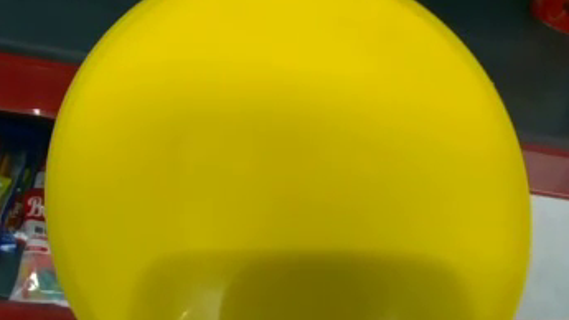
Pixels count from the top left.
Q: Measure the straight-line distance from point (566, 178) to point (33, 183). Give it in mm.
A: 647
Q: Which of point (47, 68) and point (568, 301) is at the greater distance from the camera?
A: point (568, 301)
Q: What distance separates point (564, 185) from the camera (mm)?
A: 471
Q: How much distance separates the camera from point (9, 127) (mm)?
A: 776
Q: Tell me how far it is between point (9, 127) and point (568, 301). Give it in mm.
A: 1489
